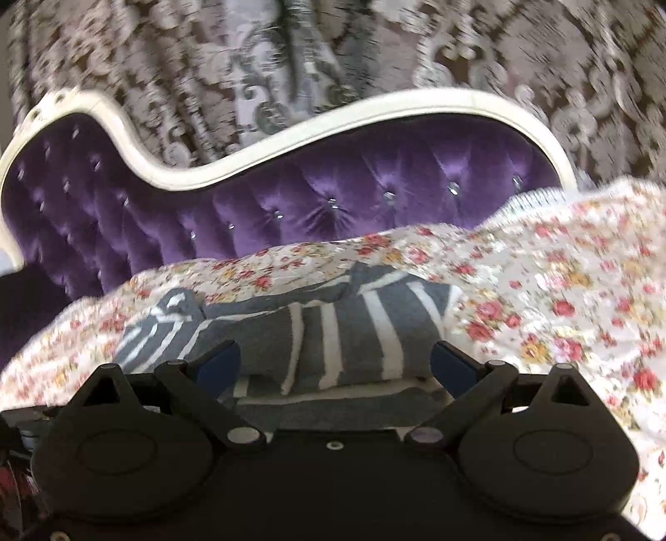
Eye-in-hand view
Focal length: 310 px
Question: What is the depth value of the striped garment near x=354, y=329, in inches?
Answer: Around 9.2 inches

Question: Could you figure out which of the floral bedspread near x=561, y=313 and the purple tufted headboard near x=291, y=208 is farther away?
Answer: The purple tufted headboard

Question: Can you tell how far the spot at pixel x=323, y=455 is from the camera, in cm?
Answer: Around 5.2 centimetres

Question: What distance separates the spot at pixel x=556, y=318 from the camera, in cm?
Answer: Around 19.6 centimetres

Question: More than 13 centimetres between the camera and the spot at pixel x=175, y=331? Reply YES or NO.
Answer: YES

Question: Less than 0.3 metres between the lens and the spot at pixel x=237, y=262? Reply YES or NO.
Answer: NO

